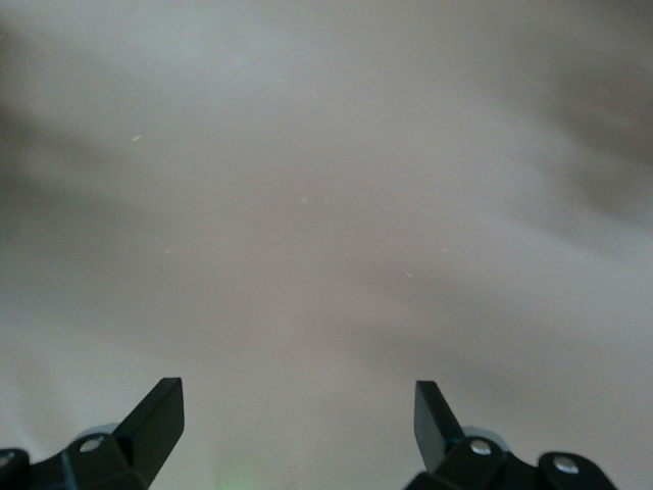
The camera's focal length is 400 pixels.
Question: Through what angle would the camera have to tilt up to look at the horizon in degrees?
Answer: 76

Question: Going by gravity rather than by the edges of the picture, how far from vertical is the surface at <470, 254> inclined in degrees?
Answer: 90

